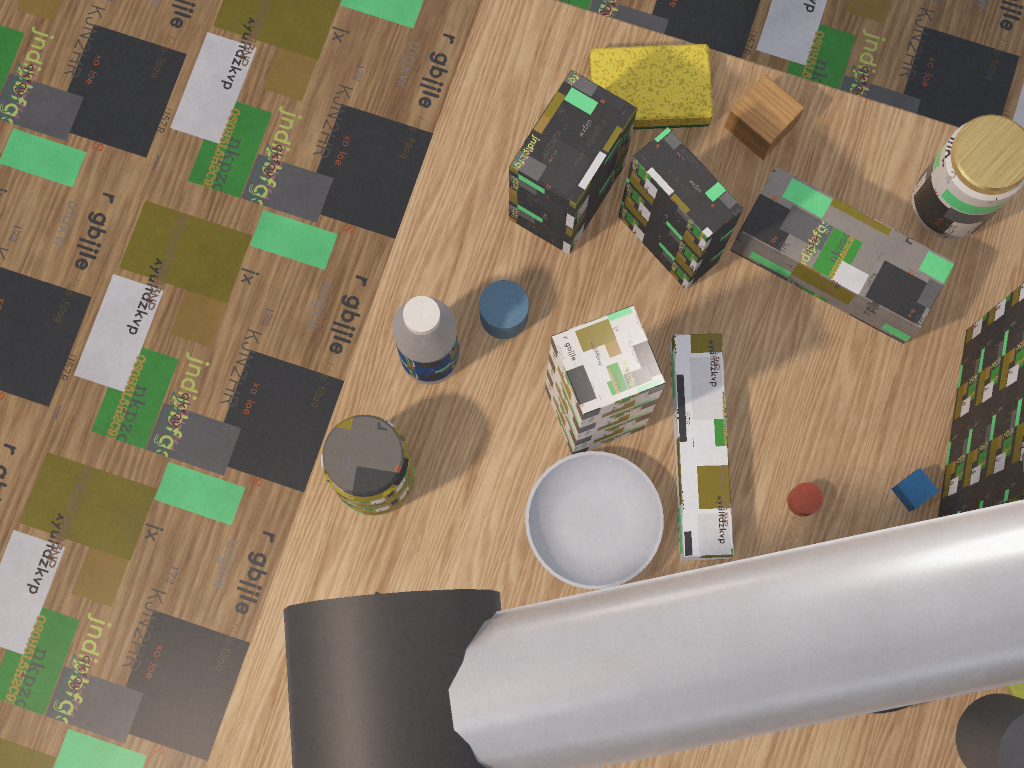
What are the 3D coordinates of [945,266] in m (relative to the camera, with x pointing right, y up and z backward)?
(0.380, 0.103, -1.516)

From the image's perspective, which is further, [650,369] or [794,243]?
[794,243]

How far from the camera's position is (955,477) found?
1504mm

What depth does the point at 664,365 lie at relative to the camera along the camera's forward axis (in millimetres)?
1568

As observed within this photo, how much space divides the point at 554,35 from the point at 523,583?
20.27 inches

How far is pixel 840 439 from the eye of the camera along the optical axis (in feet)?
5.105

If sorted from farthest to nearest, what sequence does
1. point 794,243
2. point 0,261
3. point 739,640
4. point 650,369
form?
1. point 0,261
2. point 794,243
3. point 650,369
4. point 739,640

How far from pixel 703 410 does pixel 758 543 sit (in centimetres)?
13.0

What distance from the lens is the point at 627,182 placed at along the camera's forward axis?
1487mm

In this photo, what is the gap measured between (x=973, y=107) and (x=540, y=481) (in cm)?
118.8

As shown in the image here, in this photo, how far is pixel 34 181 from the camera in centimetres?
238.6

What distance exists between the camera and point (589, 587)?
58.95 inches

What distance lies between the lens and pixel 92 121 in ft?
7.883

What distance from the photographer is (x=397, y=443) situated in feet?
4.666

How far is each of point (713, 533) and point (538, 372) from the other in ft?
0.709

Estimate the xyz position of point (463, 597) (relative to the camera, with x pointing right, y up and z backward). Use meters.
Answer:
(-0.023, -0.101, -0.815)

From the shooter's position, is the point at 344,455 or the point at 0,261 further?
the point at 0,261
